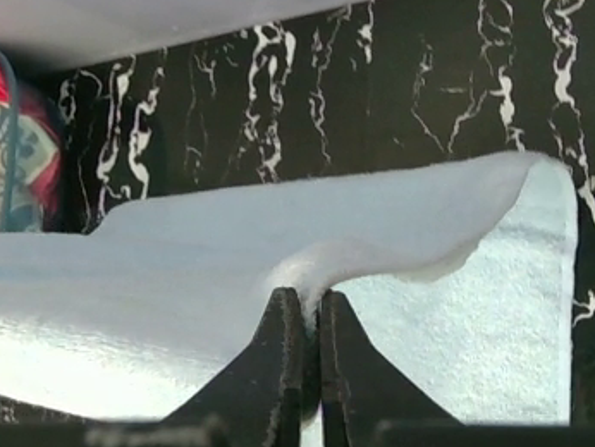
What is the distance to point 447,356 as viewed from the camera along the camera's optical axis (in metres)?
0.40

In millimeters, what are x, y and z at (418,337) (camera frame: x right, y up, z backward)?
(74, -69, -407)

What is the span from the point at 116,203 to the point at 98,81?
0.390 ft

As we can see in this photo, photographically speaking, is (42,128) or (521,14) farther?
(42,128)

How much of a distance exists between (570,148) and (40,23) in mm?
408

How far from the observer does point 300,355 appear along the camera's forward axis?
106 mm

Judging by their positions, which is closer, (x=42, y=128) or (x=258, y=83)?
(x=258, y=83)

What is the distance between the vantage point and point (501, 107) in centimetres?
39.6

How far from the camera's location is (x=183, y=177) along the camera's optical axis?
0.54 m

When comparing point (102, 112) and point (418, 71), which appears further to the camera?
point (102, 112)

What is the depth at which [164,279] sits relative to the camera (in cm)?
21.2

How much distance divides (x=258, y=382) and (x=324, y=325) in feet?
0.09

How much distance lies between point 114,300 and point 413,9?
318 mm

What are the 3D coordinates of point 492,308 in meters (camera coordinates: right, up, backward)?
(0.112, -0.049, -0.382)

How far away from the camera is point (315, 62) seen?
478mm

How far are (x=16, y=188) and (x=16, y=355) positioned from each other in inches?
18.05

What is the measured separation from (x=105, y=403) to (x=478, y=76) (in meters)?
0.32

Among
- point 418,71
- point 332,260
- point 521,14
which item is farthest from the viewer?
point 418,71

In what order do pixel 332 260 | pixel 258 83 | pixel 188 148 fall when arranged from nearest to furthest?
pixel 332 260 < pixel 258 83 < pixel 188 148

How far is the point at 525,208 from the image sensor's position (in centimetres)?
37.7

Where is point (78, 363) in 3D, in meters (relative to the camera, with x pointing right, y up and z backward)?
(-0.056, -0.036, -0.175)

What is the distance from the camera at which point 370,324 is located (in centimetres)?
42.5

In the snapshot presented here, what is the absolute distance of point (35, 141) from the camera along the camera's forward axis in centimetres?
60.1
